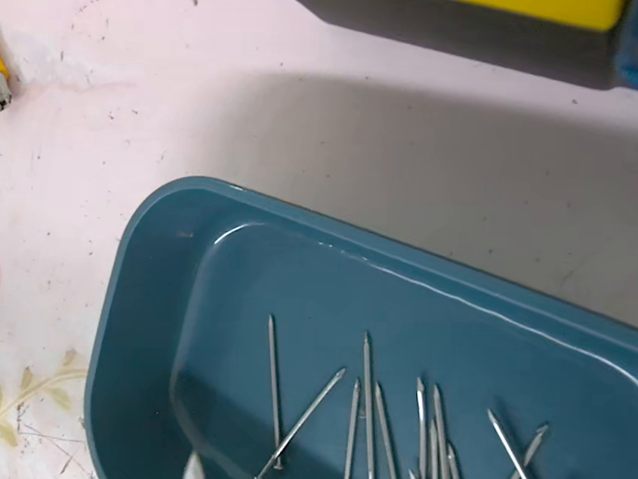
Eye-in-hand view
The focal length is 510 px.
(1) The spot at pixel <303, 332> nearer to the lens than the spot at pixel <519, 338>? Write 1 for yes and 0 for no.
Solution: 0
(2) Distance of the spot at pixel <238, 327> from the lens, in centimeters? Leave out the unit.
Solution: 28.8
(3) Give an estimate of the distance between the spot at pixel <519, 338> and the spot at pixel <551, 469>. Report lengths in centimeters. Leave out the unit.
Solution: 4.8
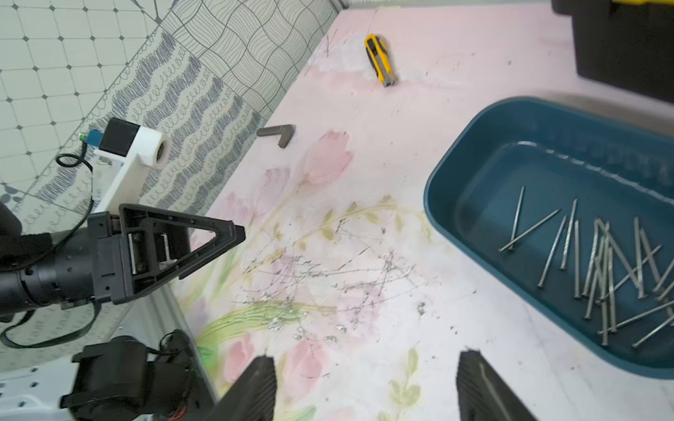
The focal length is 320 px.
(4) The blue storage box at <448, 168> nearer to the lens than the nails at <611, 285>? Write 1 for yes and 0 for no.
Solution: 0
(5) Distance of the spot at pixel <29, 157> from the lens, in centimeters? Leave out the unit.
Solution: 56.7
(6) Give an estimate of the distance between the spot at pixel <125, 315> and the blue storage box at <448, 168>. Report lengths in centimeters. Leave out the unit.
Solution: 76.1
